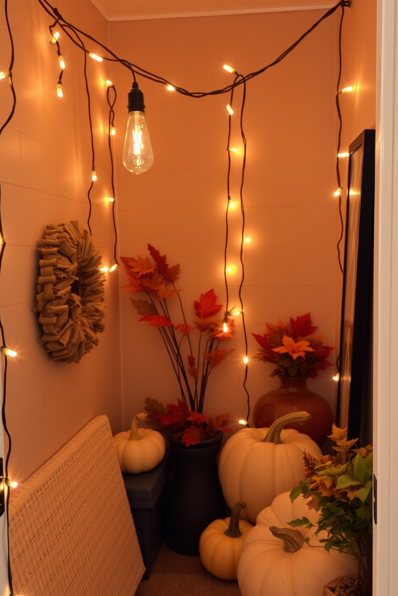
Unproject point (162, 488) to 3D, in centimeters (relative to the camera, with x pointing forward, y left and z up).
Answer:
(239, 17, -86)

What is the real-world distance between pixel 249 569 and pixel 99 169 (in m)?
1.76

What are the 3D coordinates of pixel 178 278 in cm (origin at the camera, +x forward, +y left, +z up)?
(265, 10, 10)

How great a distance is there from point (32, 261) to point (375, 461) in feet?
4.12

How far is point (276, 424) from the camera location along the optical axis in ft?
7.11

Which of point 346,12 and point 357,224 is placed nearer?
point 357,224

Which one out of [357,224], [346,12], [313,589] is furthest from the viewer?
[346,12]

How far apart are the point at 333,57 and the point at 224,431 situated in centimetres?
183

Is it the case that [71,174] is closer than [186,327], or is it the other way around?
[71,174]

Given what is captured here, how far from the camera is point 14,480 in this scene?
1.61 meters

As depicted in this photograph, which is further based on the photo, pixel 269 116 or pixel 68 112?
pixel 269 116

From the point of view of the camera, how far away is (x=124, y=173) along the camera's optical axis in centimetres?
264

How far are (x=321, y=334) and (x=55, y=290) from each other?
1265 mm

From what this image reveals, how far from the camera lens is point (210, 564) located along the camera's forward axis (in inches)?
86.7

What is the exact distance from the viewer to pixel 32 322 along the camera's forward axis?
1740mm

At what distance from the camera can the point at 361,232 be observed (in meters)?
1.78

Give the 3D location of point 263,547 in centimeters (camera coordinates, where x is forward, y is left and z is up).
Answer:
(179, -22, -85)

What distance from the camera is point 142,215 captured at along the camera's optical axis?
8.69ft

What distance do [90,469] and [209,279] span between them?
3.58ft

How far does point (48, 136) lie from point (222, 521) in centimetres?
175

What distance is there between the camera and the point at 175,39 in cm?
256

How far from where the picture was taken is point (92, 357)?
7.55 ft

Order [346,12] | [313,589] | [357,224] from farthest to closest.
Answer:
[346,12] → [357,224] → [313,589]
